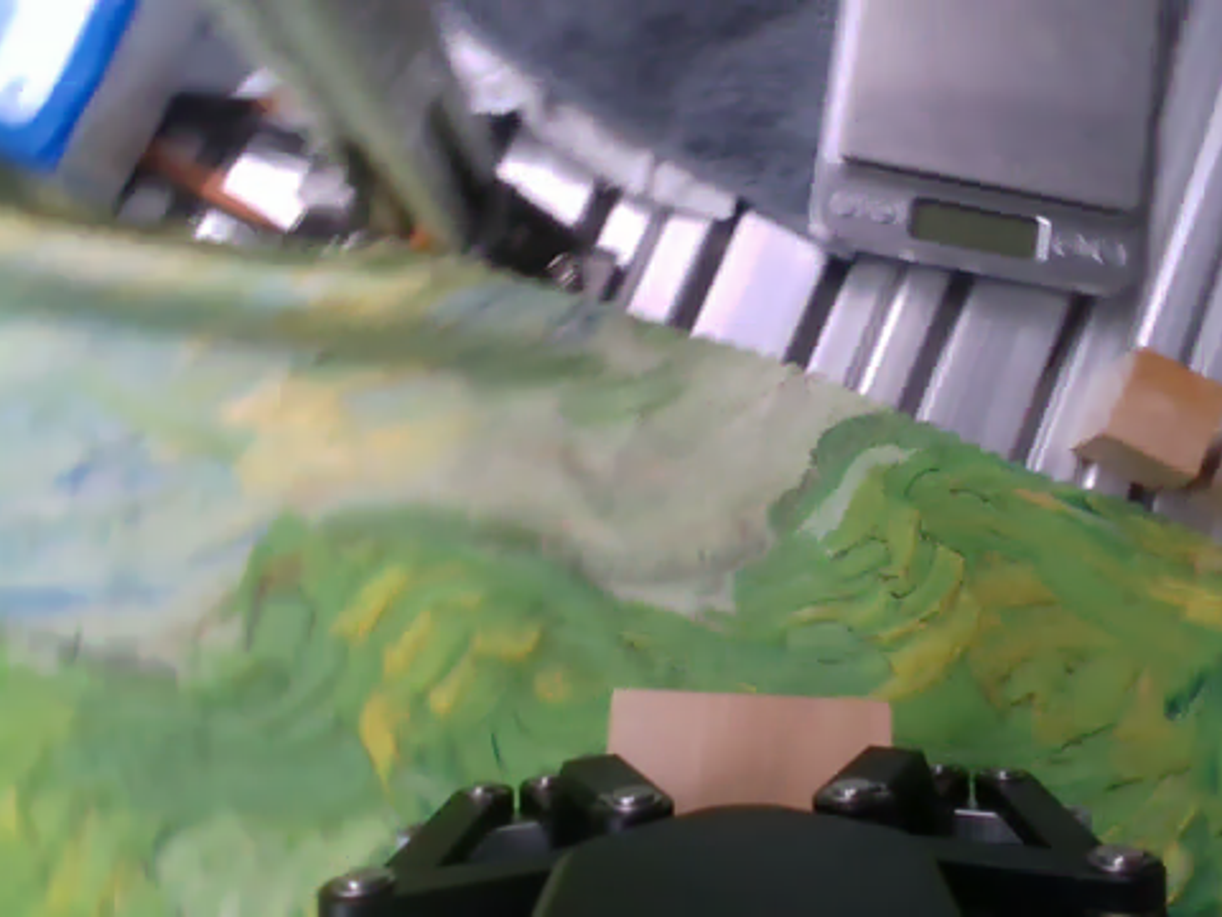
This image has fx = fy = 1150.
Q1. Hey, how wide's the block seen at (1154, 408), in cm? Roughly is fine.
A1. It measures about 4 cm.

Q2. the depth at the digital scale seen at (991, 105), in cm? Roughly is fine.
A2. Roughly 37 cm from the viewpoint.

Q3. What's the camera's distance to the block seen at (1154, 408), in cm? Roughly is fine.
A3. About 35 cm.

